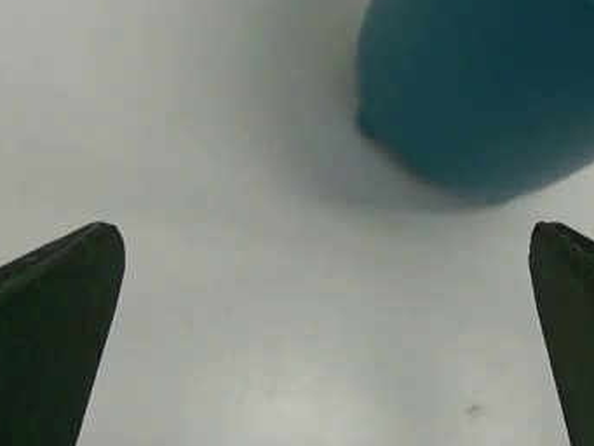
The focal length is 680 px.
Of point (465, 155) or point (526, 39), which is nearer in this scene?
point (526, 39)

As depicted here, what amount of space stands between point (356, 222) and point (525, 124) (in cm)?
16.5

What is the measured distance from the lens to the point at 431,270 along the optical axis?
0.500m

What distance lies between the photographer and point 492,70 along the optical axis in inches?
13.73

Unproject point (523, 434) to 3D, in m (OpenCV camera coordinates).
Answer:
(0.158, 0.147, 0.474)

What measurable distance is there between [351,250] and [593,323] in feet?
1.259

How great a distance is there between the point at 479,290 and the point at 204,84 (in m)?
0.258

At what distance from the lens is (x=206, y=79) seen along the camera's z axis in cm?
51.9

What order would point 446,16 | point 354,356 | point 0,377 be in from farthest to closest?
point 354,356
point 446,16
point 0,377

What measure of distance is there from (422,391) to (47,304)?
0.386 m

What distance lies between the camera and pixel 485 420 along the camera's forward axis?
47.2 cm

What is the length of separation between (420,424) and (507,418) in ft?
0.213

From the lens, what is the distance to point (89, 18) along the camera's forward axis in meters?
0.515

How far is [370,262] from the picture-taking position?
1.621ft

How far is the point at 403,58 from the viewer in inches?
16.36

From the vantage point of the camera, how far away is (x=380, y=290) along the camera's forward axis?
488 mm

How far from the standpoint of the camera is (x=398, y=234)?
50.5 cm

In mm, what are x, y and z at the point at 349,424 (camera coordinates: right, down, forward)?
(35, 130, 455)

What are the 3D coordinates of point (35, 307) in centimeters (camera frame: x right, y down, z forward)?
(-4.2, 1.4, 11.6)

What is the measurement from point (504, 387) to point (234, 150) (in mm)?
258

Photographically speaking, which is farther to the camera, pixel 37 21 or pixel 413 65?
pixel 37 21

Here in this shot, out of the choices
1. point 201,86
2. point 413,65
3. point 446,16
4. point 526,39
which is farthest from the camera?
point 201,86

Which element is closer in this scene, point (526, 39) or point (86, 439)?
point (526, 39)
